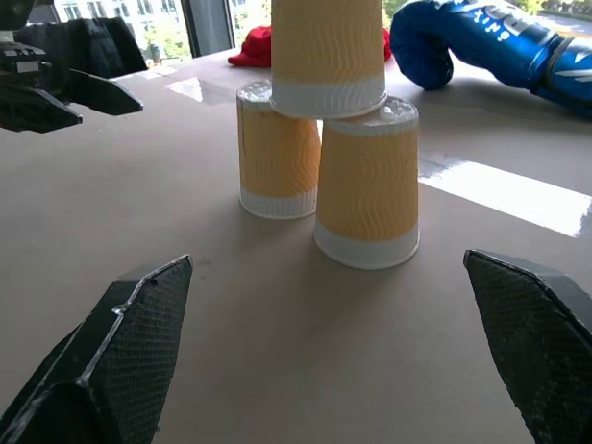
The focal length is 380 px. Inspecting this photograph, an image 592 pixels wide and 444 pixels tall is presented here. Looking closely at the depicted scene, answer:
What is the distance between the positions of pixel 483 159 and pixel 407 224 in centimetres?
16.0

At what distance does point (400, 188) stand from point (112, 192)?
10.07 inches

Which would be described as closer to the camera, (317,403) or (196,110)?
(317,403)

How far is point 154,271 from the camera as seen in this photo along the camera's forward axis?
7.9cm

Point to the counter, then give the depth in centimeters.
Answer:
(529, 199), 27.3 centimeters

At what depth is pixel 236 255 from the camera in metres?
0.25

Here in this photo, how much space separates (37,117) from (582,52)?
1.567ft

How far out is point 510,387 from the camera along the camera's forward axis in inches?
3.19

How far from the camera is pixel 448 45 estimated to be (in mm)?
422

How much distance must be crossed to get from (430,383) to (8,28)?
1.130ft

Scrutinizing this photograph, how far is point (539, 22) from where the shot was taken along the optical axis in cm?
41.0

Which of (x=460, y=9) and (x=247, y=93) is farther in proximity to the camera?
(x=460, y=9)

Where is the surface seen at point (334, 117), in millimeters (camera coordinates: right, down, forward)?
(20, -54, 201)

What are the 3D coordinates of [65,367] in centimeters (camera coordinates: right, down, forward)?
(-3.5, 2.2, 5.8)

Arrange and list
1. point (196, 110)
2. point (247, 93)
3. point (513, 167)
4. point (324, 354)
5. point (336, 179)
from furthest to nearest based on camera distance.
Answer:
point (196, 110)
point (513, 167)
point (247, 93)
point (336, 179)
point (324, 354)

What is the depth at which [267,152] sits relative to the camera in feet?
0.85

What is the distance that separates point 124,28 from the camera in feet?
2.88

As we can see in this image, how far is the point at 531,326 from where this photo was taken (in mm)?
74
